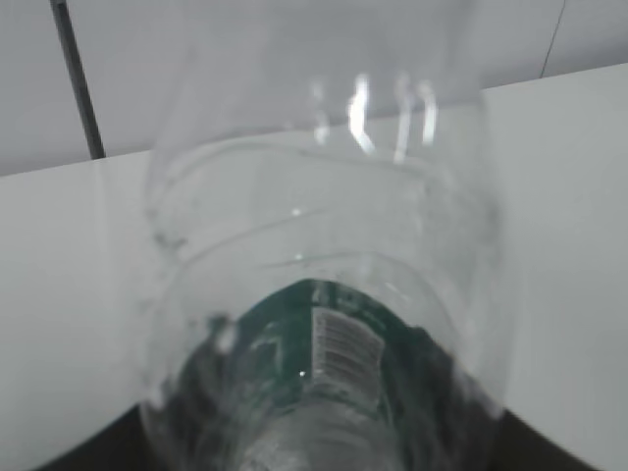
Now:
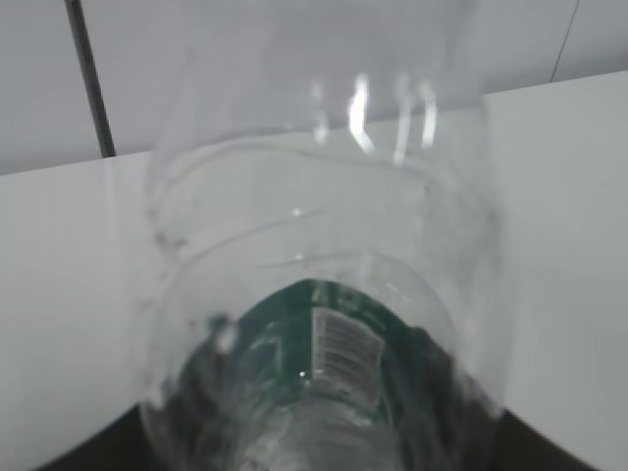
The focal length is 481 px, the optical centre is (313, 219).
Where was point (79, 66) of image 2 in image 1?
[67, 67]
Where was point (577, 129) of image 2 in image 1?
[567, 124]
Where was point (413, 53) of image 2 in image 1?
[403, 50]
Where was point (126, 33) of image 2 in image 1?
[113, 34]
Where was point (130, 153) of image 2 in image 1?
[121, 154]
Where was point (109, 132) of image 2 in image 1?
[98, 134]
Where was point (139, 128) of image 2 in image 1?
[129, 129]
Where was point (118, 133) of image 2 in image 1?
[107, 135]
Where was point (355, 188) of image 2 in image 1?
[347, 187]
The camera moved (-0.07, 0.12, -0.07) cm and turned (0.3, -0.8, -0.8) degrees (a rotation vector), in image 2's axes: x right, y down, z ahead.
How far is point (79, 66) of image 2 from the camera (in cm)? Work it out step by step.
In image 1: (67, 67)
Lens distortion: small
Corrected for the turn = (67, 67) rotated by (-0.3, 0.8, 0.8) degrees = (78, 67)
Shift in x = 78 − 79 = -1 px, too small to triangulate
Depth ≈ 27.0 cm
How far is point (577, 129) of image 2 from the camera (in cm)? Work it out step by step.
In image 1: (567, 124)
Lens distortion: small
Corrected for the turn = (567, 124) rotated by (-0.3, 0.8, 0.8) degrees = (577, 130)
Shift in y = 130 − 129 = 1 px, too small to triangulate
Depth ≈ 36.2 cm
